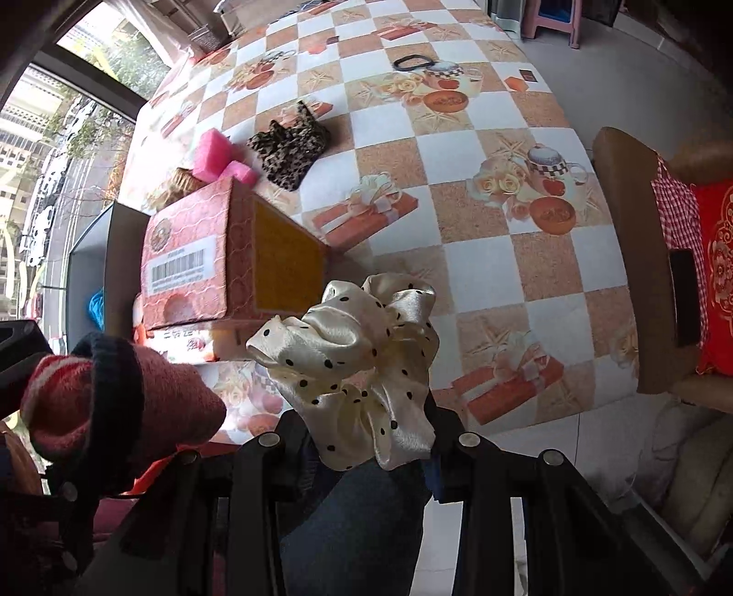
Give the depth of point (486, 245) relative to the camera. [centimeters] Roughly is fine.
Around 23 cm.
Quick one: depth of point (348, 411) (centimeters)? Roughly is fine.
8 cm, roughly.
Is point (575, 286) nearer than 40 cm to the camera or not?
yes
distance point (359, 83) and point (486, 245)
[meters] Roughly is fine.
Just about 0.26 m.
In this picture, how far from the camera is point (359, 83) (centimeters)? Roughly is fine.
The camera is 27 cm from point (359, 83).
